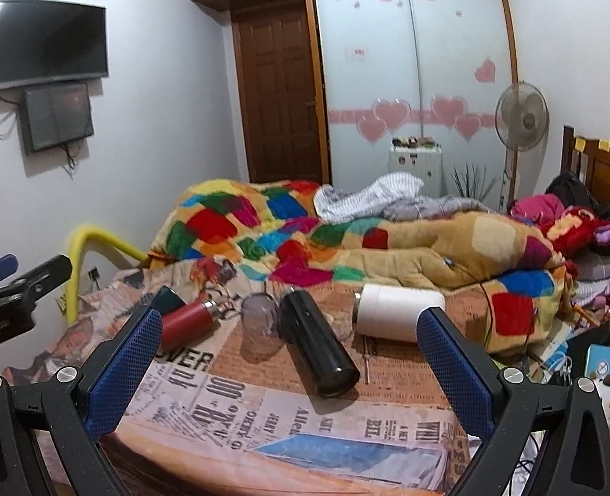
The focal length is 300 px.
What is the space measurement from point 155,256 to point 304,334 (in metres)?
0.805

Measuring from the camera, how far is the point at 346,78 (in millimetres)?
1955

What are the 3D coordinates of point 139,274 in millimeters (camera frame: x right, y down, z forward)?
(-549, 96, 908)

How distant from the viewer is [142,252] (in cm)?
157.7

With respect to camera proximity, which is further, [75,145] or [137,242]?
[137,242]

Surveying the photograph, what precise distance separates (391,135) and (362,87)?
410 mm

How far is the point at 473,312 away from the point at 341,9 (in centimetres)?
217.4

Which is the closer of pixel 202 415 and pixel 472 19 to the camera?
pixel 202 415

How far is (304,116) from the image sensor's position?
2.715 metres

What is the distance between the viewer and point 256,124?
285.5cm

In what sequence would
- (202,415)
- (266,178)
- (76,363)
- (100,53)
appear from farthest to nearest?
1. (266,178)
2. (100,53)
3. (76,363)
4. (202,415)

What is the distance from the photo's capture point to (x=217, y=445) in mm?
326

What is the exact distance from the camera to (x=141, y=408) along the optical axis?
1.218ft

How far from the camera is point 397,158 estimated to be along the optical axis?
1.828 meters

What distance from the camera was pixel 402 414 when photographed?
34.6 cm

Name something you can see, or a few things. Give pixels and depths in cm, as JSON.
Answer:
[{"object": "black flask", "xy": [319, 350], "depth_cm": 39.7}, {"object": "yellow padded rail", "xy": [75, 257], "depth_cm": 116.6}, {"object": "newspaper-print cloth", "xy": [246, 401], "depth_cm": 39.1}, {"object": "white cup", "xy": [397, 312], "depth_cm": 42.8}, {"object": "fan", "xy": [520, 118], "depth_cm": 132.6}, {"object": "red flask", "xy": [187, 325], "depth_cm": 49.1}]

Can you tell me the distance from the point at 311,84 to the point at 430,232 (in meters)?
2.314

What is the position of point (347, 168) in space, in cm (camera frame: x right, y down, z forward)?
(32.6, -59.9, 226.2)
